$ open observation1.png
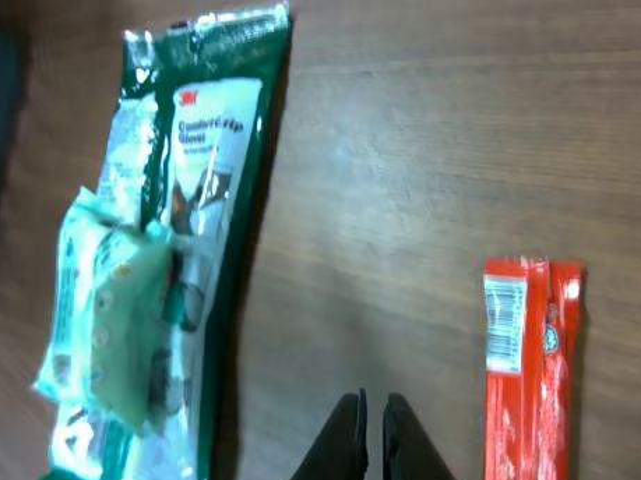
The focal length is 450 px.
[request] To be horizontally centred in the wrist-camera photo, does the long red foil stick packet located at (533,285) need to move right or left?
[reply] left
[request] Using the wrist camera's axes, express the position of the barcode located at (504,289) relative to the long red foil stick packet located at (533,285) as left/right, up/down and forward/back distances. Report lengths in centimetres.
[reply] 0.9 cm to the left, 0.2 cm down and 0.5 cm forward
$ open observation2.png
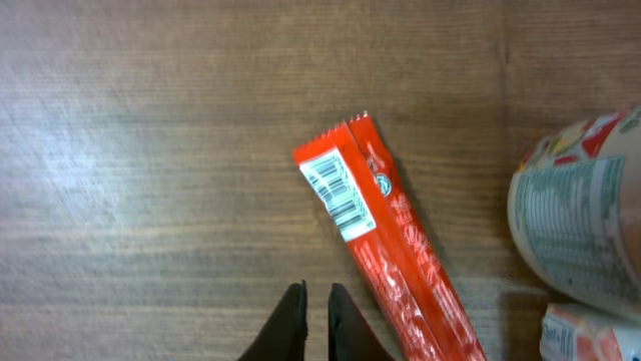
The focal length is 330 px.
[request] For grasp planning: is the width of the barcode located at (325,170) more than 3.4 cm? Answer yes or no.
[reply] no
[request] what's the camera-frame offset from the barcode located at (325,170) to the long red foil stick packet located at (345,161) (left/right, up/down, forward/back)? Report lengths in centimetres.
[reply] 0.8 cm to the right, 0.4 cm up and 0.1 cm forward
